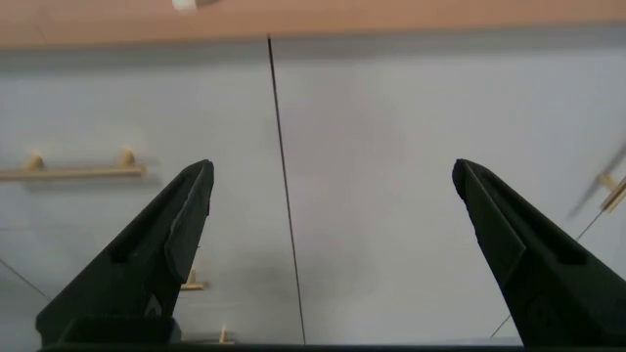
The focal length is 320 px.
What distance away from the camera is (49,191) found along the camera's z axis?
34.9cm

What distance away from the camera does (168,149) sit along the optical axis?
12.42 inches

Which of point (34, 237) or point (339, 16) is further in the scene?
point (34, 237)

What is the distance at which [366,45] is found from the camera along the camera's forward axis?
0.247 m

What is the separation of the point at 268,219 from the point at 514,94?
298 millimetres

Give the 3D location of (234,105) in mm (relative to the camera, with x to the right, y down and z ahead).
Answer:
(-68, -61, 283)

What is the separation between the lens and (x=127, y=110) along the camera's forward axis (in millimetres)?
280

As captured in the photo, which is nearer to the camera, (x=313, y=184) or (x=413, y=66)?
(x=413, y=66)

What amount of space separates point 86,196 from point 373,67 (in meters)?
0.338

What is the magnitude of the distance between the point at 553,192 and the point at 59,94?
540 mm

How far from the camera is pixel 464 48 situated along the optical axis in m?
0.251

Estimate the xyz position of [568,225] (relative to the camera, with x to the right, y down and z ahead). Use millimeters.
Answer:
(374, 75, 460)

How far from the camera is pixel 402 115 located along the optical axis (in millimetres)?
300

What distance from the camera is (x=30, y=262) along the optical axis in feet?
1.493

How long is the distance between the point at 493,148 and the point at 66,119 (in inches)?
16.34

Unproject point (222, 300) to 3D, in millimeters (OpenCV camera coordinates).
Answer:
(-162, 232, 584)

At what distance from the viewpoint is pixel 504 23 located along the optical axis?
0.761 feet

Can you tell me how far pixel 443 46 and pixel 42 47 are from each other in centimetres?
29.2

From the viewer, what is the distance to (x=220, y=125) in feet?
0.981

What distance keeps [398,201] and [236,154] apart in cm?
20.6
